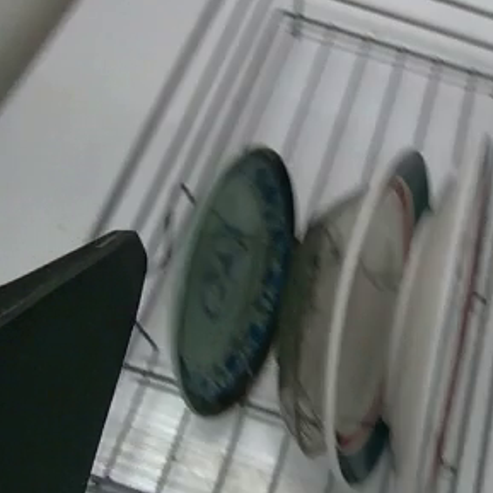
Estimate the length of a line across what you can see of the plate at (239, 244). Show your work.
Real span ≈ 14.7 cm
Edge pixels: (205, 415), (258, 149)
Span in pixels = √((258 - 205)² + (415 - 149)²) = 271 px
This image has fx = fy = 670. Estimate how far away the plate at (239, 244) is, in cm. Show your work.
Depth = focal length · real span / span in pixels = 670 · 14.7 / 271 = 36.3 cm
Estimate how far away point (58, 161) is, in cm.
47.3
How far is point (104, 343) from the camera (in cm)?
13.0
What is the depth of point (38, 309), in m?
0.10
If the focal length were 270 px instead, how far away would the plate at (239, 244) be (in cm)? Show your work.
Depth = focal length · real span / span in pixels = 270 · 14.7 / 271 = 14.6 cm
